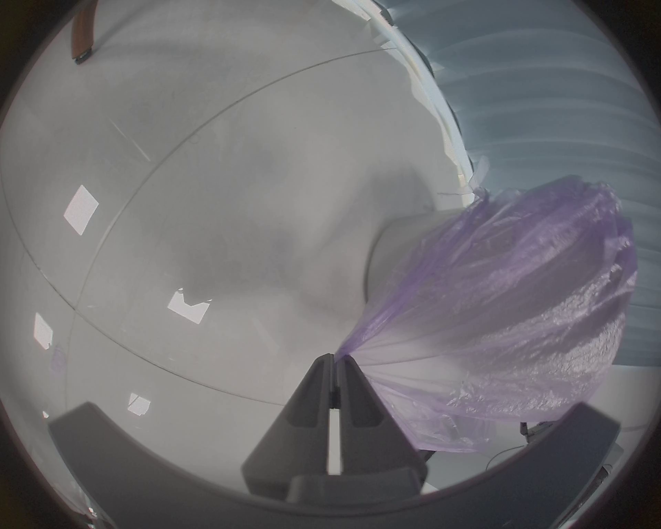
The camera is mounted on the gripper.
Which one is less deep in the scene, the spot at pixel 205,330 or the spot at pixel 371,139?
The spot at pixel 205,330
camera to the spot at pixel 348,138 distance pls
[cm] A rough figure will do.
Approx. 19 cm
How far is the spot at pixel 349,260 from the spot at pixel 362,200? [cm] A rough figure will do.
Approx. 8 cm
